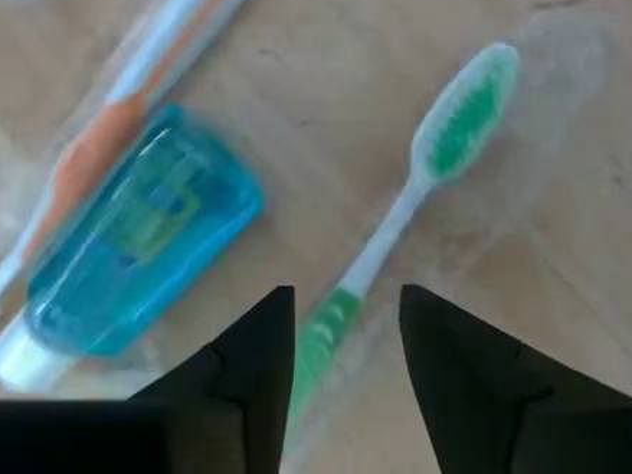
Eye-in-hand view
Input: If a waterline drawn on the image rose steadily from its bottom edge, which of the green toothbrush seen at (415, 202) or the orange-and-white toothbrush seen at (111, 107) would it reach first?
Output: the green toothbrush
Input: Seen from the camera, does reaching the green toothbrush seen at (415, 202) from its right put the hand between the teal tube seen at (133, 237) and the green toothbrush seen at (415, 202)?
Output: no
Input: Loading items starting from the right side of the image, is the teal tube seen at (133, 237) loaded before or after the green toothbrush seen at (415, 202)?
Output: after
